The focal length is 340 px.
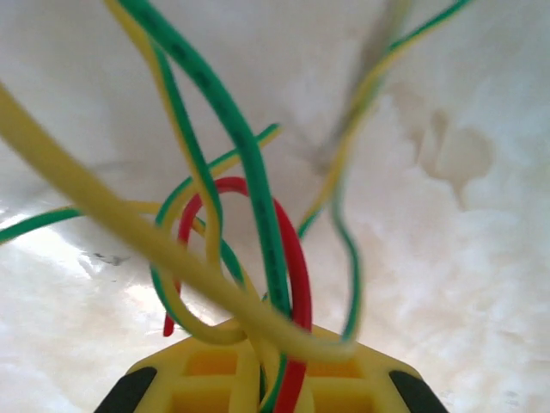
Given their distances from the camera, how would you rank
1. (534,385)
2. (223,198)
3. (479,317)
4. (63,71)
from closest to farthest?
(63,71) < (223,198) < (479,317) < (534,385)

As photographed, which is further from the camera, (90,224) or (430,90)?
(430,90)

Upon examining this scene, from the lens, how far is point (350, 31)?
4.05 inches

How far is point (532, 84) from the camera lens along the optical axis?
13.0 centimetres

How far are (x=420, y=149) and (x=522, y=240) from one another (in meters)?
0.079

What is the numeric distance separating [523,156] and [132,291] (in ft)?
0.527

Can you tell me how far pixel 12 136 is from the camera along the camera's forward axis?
3.31 inches

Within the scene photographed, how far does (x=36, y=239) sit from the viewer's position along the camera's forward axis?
94 millimetres

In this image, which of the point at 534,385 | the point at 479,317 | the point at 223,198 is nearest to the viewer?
the point at 223,198

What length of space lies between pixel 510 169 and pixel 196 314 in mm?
138

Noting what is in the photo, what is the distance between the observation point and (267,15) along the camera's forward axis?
9.5 cm

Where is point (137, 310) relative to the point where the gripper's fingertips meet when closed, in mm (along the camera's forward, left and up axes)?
(16, 44, 2)

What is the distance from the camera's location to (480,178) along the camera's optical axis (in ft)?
0.447

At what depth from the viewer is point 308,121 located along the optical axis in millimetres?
107

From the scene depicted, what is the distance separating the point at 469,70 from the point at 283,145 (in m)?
0.074

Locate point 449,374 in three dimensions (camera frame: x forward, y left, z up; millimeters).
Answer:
(169, -91, -84)

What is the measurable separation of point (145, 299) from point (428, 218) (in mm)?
110

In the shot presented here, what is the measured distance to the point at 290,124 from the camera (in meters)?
0.106

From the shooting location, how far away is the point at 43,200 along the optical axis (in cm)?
9.2

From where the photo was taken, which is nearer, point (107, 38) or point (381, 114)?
point (107, 38)

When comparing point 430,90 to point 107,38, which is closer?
point 107,38

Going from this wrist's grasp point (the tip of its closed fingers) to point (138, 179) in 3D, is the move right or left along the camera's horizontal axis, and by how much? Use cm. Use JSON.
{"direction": "left", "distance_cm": 3.9}

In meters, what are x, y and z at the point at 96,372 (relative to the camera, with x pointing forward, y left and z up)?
(0.112, 0.058, -0.054)

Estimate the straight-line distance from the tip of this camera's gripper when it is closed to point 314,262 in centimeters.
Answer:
3.8

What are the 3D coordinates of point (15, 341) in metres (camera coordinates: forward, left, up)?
(0.101, 0.077, -0.040)

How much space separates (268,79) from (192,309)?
0.259 feet

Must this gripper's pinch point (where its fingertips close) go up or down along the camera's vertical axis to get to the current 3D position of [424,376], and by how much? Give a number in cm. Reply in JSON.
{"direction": "down", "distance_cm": 4.7}
